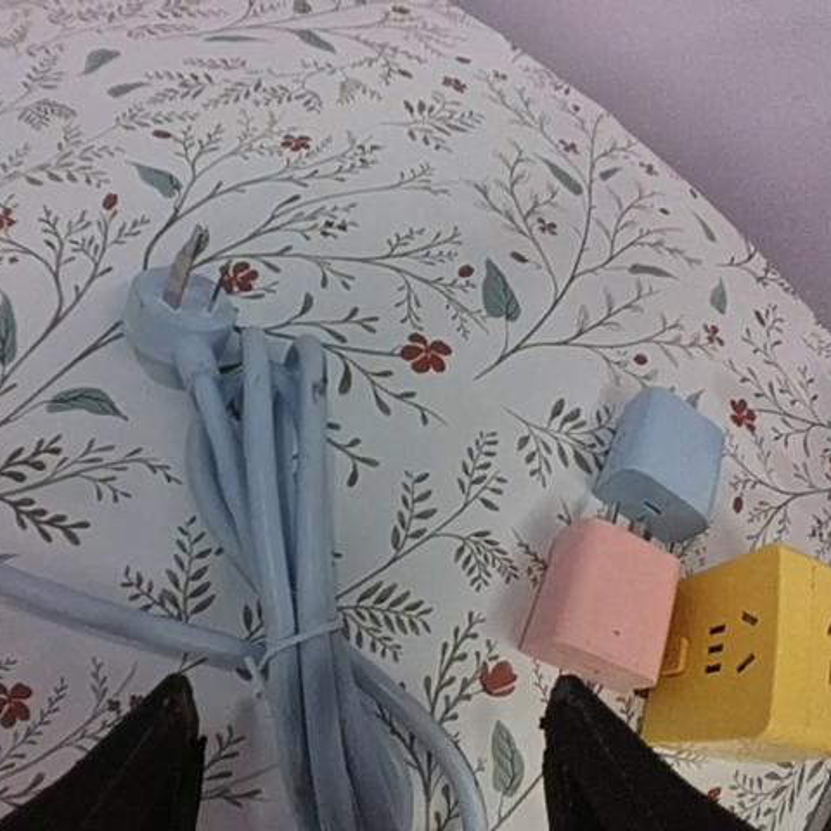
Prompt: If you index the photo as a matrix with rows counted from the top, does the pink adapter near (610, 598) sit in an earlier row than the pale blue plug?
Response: no

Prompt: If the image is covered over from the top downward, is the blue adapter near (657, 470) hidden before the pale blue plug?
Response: no

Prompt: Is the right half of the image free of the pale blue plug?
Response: yes

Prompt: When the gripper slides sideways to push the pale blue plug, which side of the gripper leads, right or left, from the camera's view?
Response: left

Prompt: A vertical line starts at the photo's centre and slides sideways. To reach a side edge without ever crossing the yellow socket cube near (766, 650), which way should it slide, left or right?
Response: left

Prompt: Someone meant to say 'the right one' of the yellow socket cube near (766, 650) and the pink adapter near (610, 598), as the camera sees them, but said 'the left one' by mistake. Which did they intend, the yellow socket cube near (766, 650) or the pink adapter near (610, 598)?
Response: the yellow socket cube

